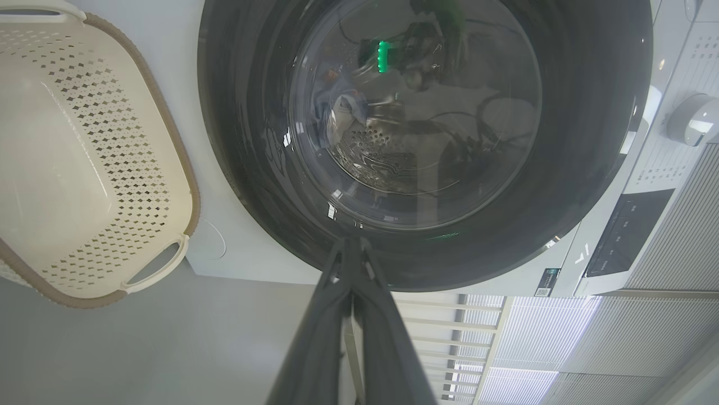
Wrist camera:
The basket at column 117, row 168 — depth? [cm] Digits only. 40.0
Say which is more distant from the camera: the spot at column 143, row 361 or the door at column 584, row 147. spot at column 143, row 361
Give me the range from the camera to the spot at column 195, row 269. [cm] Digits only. 54.1
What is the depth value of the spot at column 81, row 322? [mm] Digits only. 357
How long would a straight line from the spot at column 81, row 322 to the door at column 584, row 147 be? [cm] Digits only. 65.0
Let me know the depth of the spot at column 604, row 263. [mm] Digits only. 376
